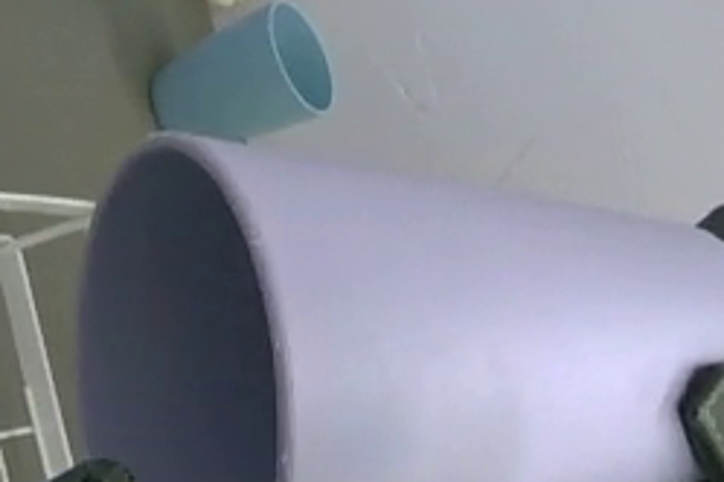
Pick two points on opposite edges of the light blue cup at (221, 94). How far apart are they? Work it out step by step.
Real size ≈ 12.0 cm
Opposite edges: (161, 125), (322, 45)
Size in the image = √((322 - 161)² + (125 - 45)²) = 180 px
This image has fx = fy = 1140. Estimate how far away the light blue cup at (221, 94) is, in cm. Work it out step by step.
Depth = focal length · real size / size in the image = 1140 · 12.0 / 180 = 76.0 cm
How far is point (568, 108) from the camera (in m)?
0.826
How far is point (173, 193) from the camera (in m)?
0.190
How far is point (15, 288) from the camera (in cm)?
51.5
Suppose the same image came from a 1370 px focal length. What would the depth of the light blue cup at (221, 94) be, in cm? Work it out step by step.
Depth = focal length · real size / size in the image = 1370 · 12.0 / 180 = 91.3 cm
